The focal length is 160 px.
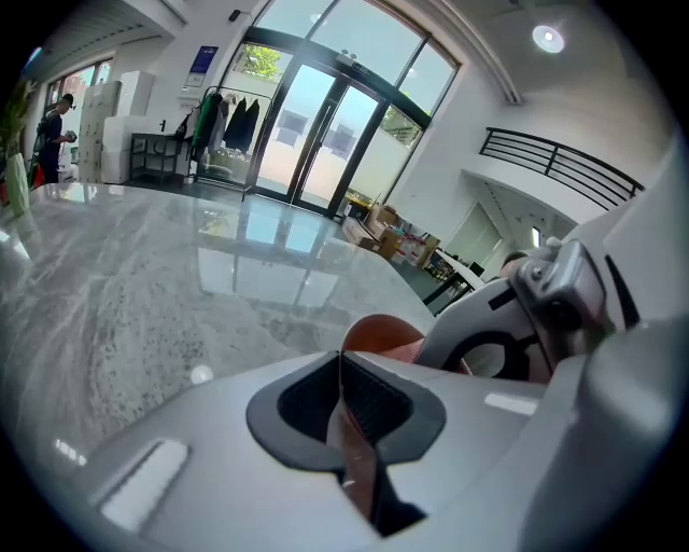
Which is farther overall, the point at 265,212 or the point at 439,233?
the point at 439,233

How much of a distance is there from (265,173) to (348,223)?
5.525 feet

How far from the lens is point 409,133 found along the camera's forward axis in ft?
7.937

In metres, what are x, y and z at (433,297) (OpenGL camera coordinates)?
(0.765, -0.201, -1.217)

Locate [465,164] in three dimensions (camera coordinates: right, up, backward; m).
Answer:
(2.790, 2.389, -2.685)

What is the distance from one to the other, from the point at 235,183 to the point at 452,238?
208.93 inches

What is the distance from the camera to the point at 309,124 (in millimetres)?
2059

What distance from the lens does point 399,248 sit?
2915 mm

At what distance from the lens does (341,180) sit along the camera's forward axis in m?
2.747

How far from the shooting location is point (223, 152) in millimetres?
1982

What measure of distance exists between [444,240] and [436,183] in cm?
167.0

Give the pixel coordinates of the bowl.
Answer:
(381,334)

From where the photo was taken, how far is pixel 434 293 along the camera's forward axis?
120.7cm

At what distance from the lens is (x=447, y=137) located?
229.8 cm

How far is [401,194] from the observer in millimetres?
2959

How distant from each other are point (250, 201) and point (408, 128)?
3136mm

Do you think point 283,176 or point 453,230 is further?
point 453,230
